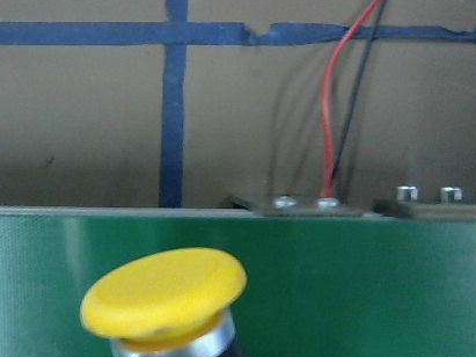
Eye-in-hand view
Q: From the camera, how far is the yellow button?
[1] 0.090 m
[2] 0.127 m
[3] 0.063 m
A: [2]
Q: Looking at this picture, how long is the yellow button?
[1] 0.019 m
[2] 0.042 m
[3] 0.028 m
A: [2]
